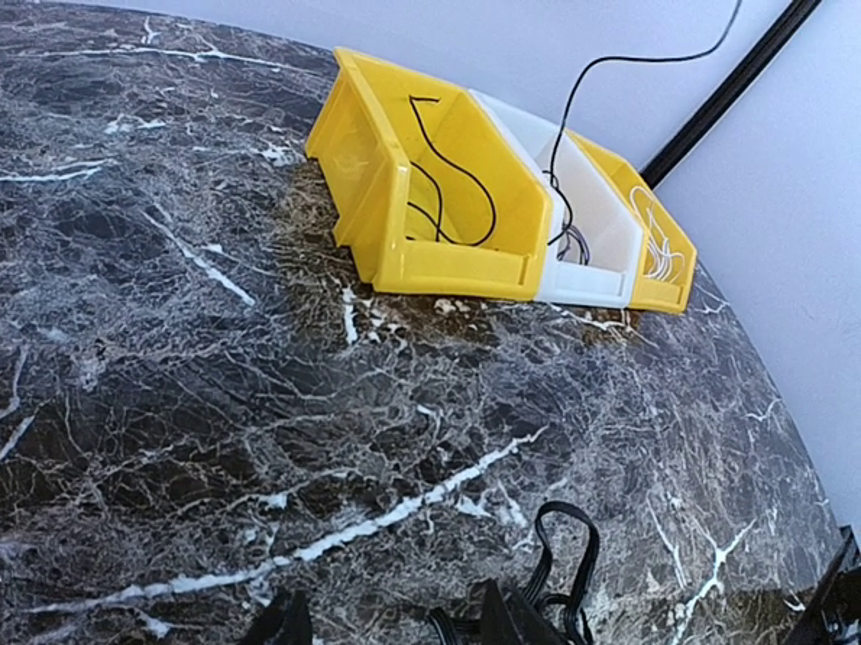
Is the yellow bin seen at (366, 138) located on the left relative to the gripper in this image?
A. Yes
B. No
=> A
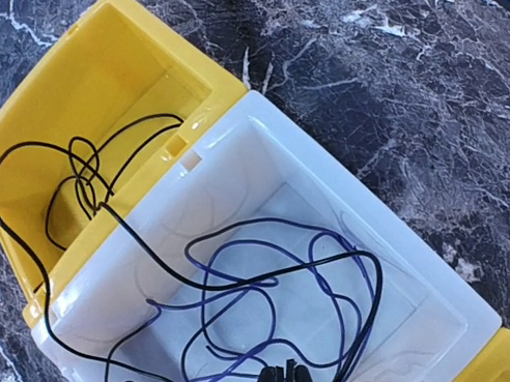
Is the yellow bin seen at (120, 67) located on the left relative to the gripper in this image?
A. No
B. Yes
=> B
